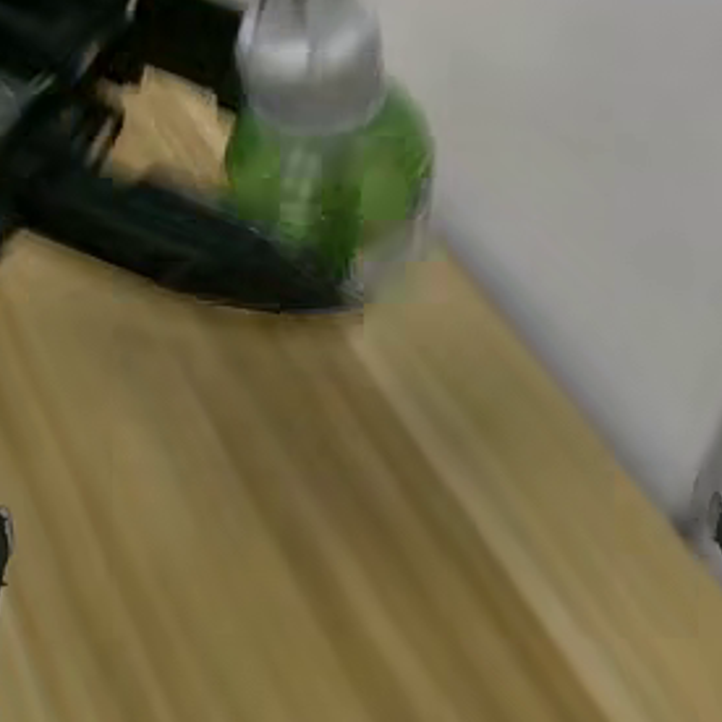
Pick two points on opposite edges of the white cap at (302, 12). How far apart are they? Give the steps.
Actual span: about 2.4 cm
Edge pixels: (244, 19), (361, 6)
Span in pixels = sqrt((361 - 244)^2 + (19 - 6)^2) = 118 px
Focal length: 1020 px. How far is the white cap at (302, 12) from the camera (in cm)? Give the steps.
Distance from the camera = focal length * actual span / span in pixels = 1020 * 2.4 / 118 = 20.7 cm
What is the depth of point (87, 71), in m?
0.221
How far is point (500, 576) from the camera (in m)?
0.338
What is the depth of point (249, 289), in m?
0.212
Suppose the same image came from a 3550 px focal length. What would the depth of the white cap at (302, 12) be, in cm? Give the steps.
Distance from the camera = focal length * actual span / span in pixels = 3550 * 2.4 / 118 = 72.2 cm
